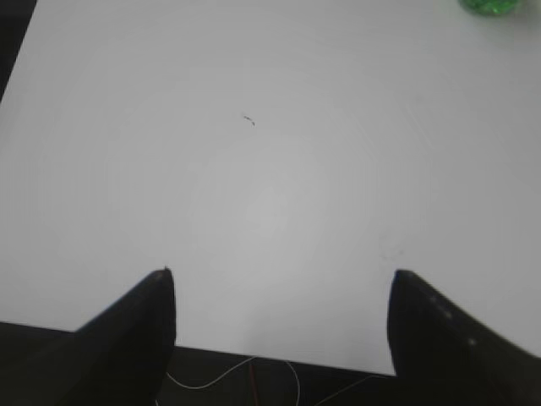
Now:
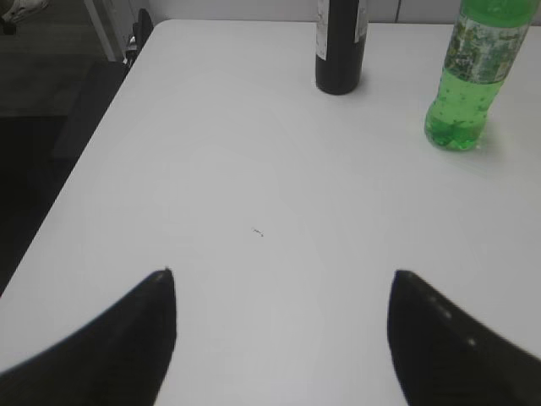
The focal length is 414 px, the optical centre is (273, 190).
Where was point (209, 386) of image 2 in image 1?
[210, 303]
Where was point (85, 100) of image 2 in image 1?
out of view
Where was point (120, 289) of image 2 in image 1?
[110, 199]
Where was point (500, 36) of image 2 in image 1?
out of view
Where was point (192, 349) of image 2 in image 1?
[192, 266]
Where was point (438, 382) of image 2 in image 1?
on the gripper
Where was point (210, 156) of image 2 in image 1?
[204, 29]
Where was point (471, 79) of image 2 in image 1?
out of view
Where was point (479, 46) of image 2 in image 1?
out of view
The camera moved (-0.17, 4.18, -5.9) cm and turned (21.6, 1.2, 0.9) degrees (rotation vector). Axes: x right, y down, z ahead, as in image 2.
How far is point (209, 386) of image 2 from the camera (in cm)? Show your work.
Match in image 1: (210, 303)
Lens distortion: small
Without the rotation = (210, 303) rotated by (-21.6, -1.2, -0.9) degrees = (191, 503)
Parallax in y = 503 - 386 = 117 px
Pixels from centre = 503 - 190 = 313 px
Depth = (focal length · move down - pixels from centre · move ahead) / parallax = (414 · 4.18 - 313 · (-5.9)) / 117 = (1730.52 - (-1846.7)) / 117 = 3577.22 / 117 = 30.6 cm
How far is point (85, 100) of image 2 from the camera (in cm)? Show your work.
Match in image 1: out of view, so can't triangulate
Depth ≈ 60.9 cm
